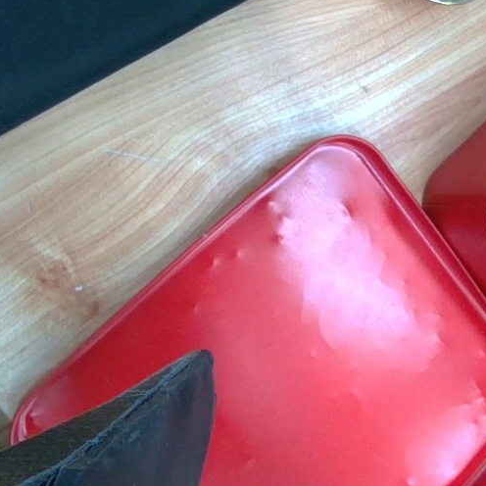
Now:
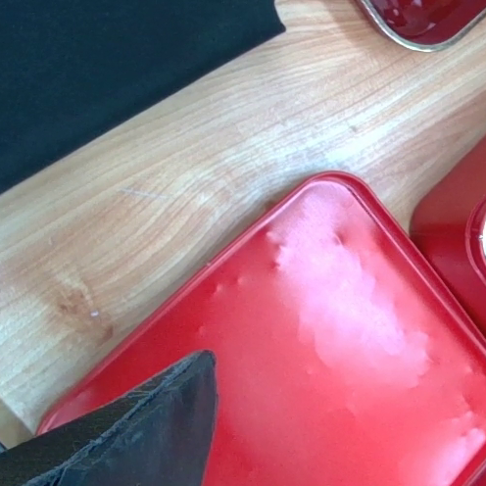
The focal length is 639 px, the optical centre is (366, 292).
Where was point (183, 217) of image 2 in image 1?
[177, 182]
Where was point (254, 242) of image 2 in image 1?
[255, 212]
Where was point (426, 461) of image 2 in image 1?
[434, 449]
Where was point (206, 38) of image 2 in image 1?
out of view
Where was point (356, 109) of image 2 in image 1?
[368, 67]
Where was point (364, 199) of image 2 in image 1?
[376, 167]
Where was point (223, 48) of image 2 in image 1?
out of view
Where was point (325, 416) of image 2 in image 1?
[329, 402]
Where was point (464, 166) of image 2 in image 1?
[484, 133]
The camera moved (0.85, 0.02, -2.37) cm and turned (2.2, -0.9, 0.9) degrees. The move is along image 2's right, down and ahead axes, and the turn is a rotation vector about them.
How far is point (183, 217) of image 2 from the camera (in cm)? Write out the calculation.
In image 1: (177, 182)
Lens distortion: small
Without the rotation = (177, 182) rotated by (-2.2, 0.9, -0.9) degrees = (187, 210)
Disparity in y = 210 - 217 = -7 px, too small to triangulate
Depth ≈ 27.3 cm
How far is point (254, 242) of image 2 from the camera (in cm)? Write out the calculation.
In image 1: (255, 212)
Lens distortion: small
Without the rotation = (255, 212) rotated by (-2.2, 0.9, -0.9) degrees = (265, 239)
Disparity in x = 265 - 254 = 11 px
Pixels from centre = 265 - 366 = -101 px
Depth = (focal length × move right - pixels from centre × move ahead) / disparity = (639 × 0.85 - (-101) × (-2.37)) / 11 = (543.15 - 239.37) / 11 = 303.78 / 11 = 27.6 cm
